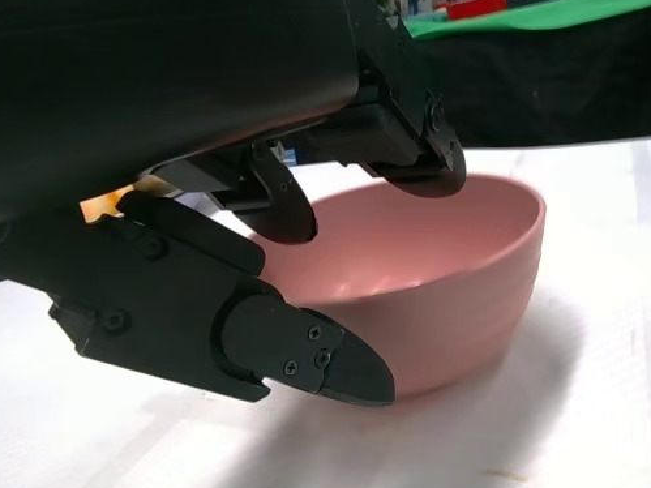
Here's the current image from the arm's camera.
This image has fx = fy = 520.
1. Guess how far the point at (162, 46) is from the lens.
0.062 m
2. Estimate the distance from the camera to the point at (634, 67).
0.689 m
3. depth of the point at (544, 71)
0.751 m
